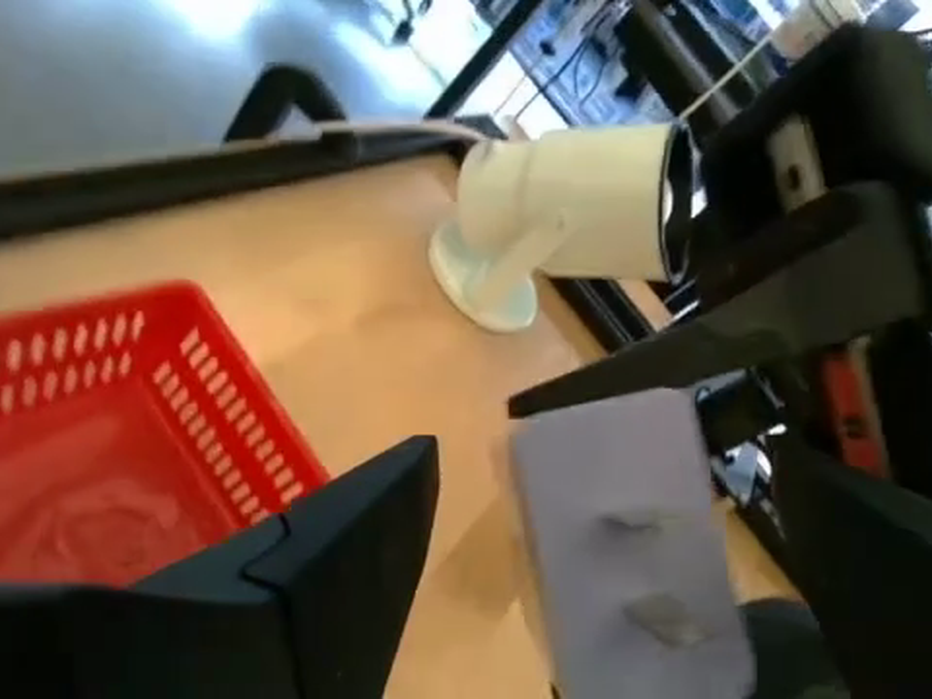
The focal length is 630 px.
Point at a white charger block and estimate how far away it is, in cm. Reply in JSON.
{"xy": [641, 624], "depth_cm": 9.0}
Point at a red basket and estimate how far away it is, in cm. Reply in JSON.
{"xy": [115, 449], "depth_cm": 25.7}
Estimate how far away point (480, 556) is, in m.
0.362
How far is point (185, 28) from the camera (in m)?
1.683
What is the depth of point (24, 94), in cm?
125.3
